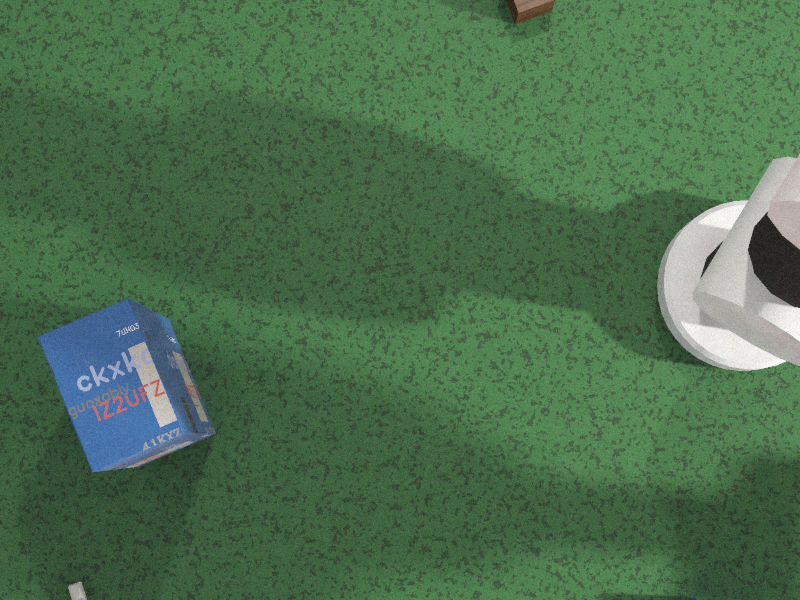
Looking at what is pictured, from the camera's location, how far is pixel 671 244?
3.559 feet

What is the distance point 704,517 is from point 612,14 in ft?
1.323

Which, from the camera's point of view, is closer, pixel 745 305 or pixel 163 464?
pixel 745 305

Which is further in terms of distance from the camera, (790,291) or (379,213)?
(379,213)

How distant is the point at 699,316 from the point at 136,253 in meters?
0.438

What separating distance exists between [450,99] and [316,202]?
0.134m

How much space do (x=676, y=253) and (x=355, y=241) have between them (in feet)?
0.814

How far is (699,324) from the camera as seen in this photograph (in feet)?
3.490

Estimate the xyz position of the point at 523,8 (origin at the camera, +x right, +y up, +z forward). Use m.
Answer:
(0.096, 0.226, 1.091)

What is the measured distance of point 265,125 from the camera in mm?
1112

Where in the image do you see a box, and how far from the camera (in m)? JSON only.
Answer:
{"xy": [126, 386], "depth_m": 0.922}

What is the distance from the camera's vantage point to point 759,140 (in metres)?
1.113

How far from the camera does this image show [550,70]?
3.667ft

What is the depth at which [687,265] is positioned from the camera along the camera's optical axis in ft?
3.504

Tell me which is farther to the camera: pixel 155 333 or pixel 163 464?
pixel 163 464

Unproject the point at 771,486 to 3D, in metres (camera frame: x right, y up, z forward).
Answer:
(0.288, -0.144, 1.087)

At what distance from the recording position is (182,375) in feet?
3.394

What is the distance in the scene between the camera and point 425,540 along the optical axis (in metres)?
1.082
